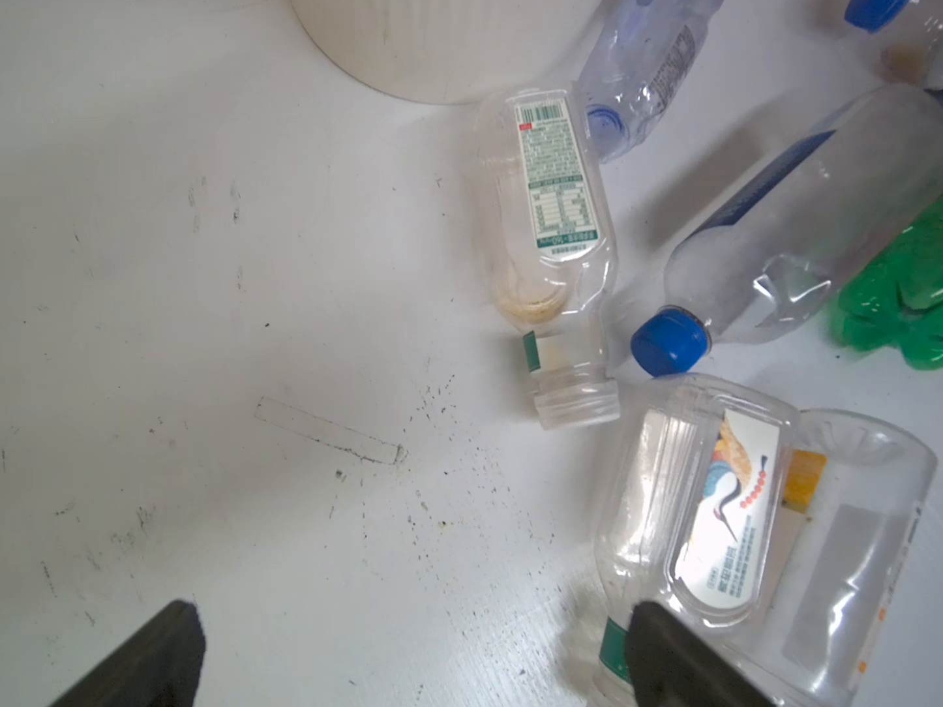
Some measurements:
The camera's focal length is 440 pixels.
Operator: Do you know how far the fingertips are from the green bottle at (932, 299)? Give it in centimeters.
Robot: 29.1
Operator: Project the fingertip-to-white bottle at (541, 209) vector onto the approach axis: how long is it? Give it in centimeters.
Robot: 15.5
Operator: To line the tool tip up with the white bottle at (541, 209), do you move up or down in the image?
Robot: up
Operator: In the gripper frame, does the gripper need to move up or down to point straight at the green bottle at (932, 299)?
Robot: up
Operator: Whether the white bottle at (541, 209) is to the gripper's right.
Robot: yes
